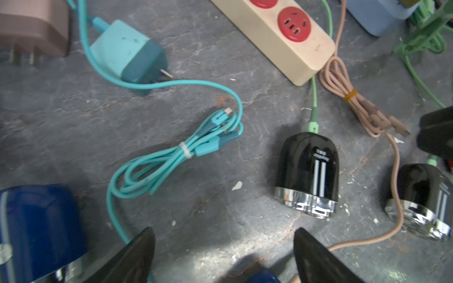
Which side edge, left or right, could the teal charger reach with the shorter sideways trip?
Left
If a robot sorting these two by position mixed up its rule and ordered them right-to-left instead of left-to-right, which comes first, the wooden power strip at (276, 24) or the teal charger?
The wooden power strip
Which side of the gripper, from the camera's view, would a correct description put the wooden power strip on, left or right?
Right
